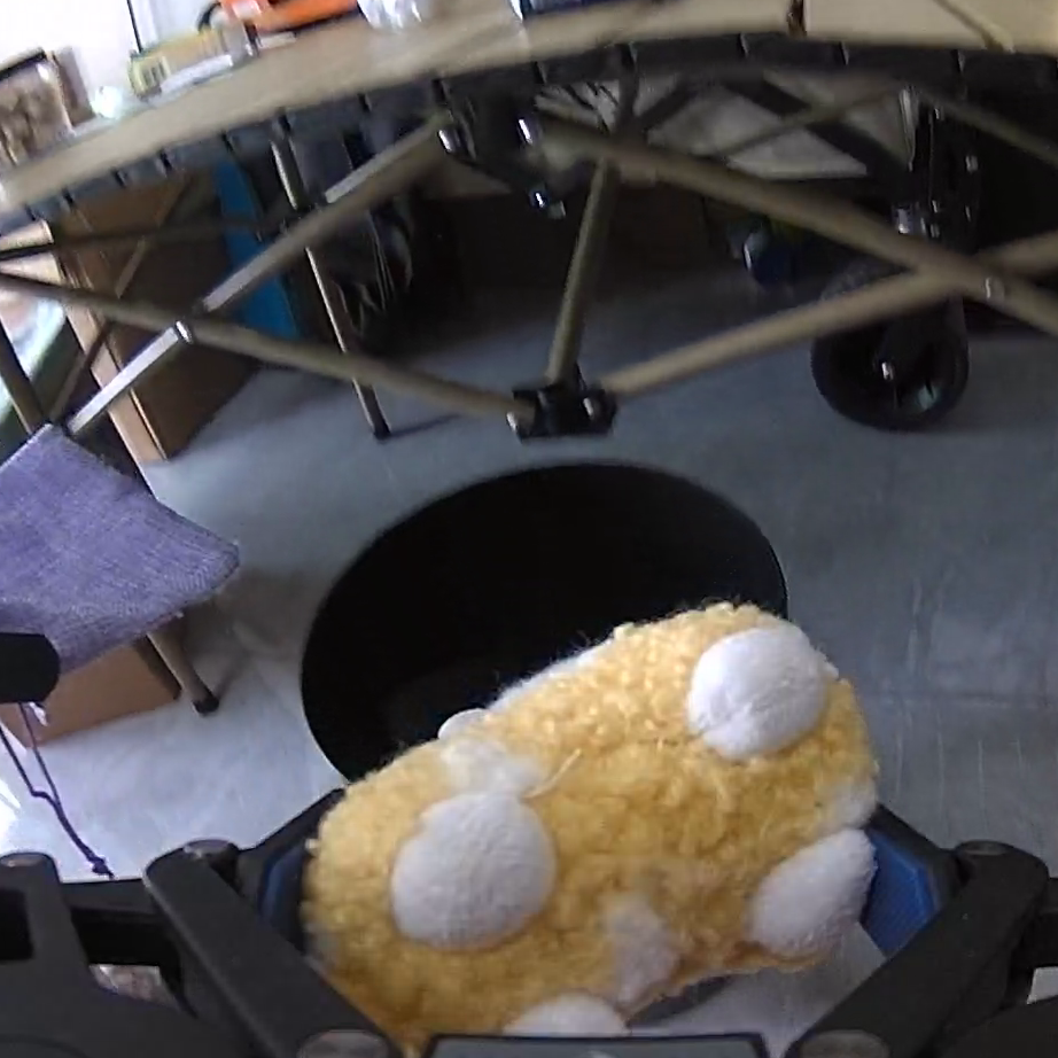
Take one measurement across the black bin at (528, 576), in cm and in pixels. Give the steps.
True span ≈ 21.7 cm
Opposite edges: (300, 673), (738, 507)
Span in pixels = √((738 - 300)² + (673 - 507)²) = 468 px
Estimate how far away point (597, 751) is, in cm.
10.5
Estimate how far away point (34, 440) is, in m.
0.265
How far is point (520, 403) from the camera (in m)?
0.414
